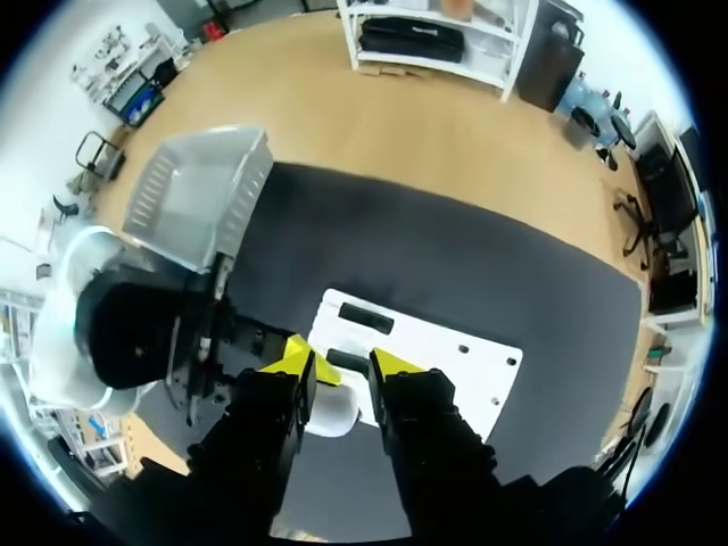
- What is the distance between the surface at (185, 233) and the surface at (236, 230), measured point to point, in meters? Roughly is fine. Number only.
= 0.16
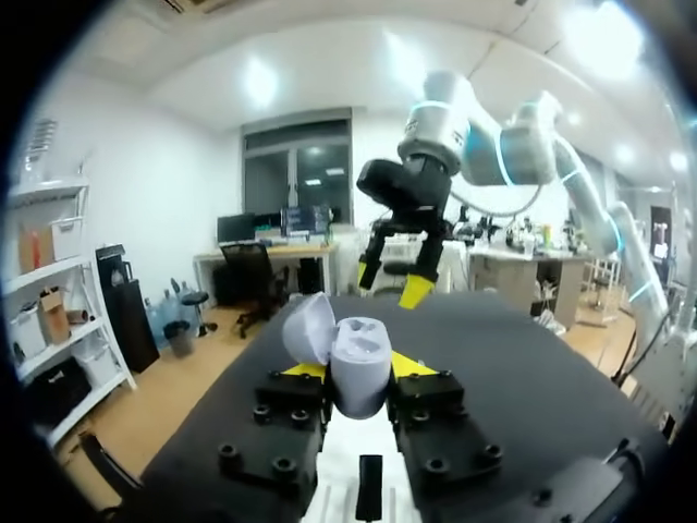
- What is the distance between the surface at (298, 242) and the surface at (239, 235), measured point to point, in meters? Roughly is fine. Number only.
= 0.80
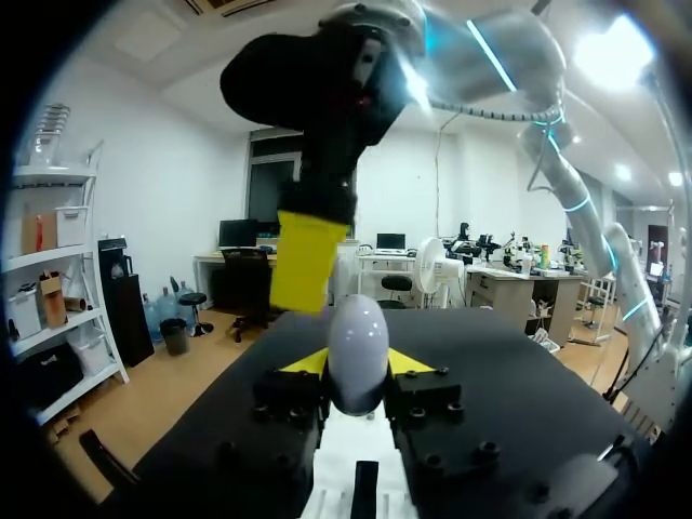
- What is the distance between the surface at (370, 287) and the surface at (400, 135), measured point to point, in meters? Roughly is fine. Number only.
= 2.05
